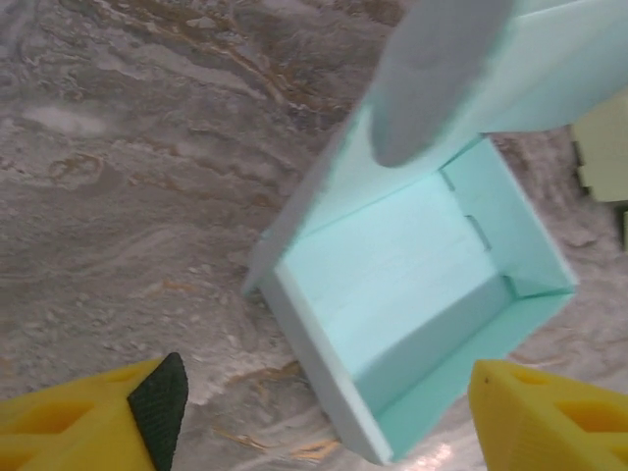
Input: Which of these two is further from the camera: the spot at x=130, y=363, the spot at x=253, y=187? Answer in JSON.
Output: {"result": "spot at x=253, y=187"}
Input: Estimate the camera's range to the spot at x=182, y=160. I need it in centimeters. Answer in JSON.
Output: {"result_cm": 19.6}
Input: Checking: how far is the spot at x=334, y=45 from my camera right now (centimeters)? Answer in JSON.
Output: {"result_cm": 25.8}
